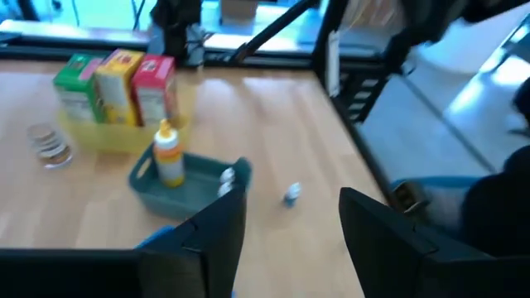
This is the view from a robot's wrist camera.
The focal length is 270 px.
What's the distance from my viewpoint to the squeeze bottle at 168,150? (in centimeters)

35.6 centimeters

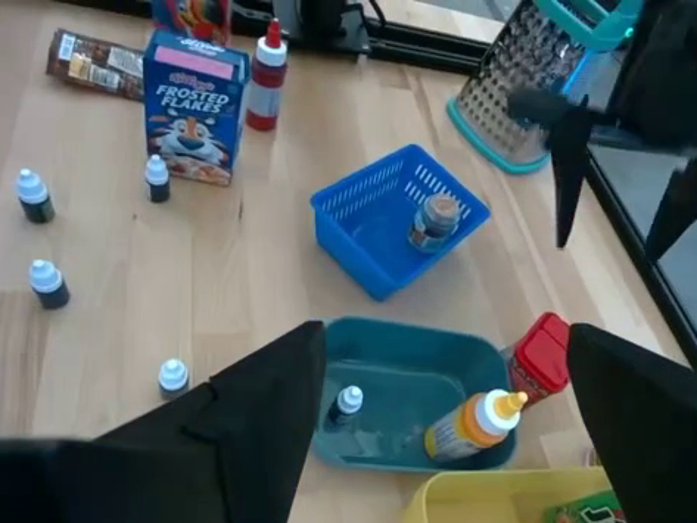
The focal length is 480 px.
What's the distance from my viewpoint to the red bottle at 270,67? (in centimeters)

46.1 centimeters

